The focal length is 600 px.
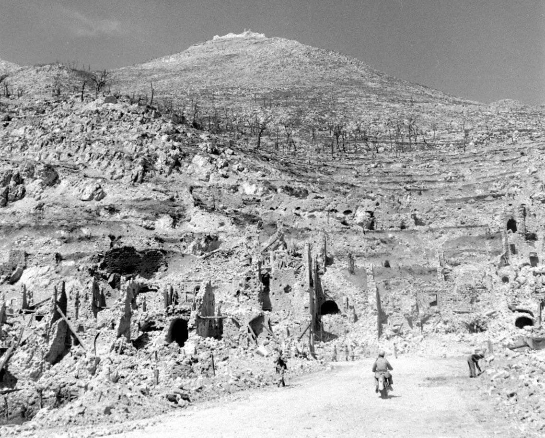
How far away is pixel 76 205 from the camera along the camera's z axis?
59438 millimetres

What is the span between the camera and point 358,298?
36906 millimetres

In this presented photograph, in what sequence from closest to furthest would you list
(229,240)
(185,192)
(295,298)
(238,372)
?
(238,372), (295,298), (229,240), (185,192)

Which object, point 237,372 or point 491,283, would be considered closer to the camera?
point 237,372

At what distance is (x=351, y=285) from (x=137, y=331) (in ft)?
49.2

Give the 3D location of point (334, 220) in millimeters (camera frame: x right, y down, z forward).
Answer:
(5928, 138, 57750)

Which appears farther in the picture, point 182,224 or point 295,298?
point 182,224

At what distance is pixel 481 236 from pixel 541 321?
65.4 feet

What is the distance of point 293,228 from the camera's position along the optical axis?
54.6 meters

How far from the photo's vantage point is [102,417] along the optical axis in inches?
768

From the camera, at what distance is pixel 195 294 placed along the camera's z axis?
30.4 m

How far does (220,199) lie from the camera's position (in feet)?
204

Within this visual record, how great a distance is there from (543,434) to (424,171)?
65947mm

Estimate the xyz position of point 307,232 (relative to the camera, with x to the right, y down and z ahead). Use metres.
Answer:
(3.04, 1.22, 53.06)

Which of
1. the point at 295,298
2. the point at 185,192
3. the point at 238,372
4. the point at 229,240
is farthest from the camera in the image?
the point at 185,192

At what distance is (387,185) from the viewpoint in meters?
71.9

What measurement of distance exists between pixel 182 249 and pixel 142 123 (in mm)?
28278

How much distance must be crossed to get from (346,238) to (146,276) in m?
17.2

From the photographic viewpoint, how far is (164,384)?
23125 mm

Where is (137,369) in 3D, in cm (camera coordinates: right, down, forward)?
(-565, 627, 2517)

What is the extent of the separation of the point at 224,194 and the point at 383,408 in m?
48.2

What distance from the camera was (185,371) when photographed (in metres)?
24.7
